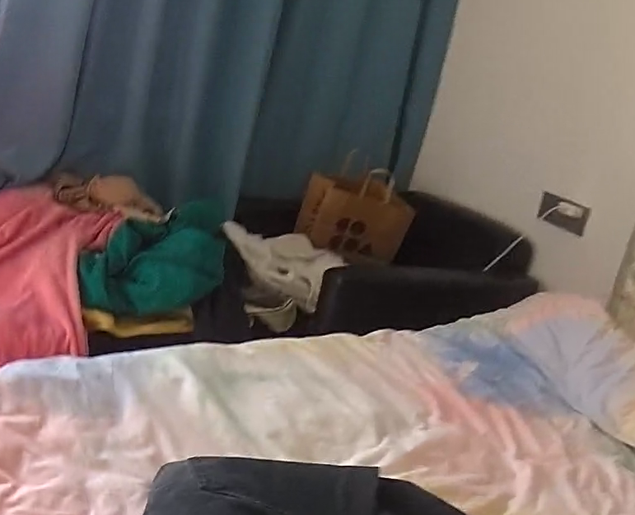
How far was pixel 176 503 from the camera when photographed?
42.5 centimetres

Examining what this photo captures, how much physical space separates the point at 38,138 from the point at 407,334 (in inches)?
43.68

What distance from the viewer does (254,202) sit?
1.932 metres

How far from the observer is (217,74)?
1.770 metres

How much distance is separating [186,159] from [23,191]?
503mm

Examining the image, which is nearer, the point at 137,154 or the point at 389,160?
the point at 137,154

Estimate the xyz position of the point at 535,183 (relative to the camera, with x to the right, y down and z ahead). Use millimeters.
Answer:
(656, -245, 1776)

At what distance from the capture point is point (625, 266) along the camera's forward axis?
1375 millimetres

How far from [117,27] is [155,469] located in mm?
1372

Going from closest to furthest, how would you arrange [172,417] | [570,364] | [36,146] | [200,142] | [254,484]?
[254,484]
[172,417]
[570,364]
[36,146]
[200,142]

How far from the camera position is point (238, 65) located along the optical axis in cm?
177.4

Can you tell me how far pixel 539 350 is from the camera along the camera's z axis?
1.070m

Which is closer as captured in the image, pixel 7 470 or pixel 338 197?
pixel 7 470

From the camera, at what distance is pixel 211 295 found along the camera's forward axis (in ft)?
4.452

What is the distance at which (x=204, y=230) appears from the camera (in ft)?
4.768

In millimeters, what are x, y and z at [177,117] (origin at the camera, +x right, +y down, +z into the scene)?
(-400, -425, 1745)

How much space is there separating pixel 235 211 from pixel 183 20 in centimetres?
61.7

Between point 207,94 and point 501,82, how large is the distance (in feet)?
3.029

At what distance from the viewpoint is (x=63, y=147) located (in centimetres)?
158.6

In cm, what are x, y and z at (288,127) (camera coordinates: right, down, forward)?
(-8.8, -42.0, 194.0)

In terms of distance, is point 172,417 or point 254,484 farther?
point 172,417

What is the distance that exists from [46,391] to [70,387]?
0.031 metres

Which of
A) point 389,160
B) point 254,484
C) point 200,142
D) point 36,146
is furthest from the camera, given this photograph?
point 389,160
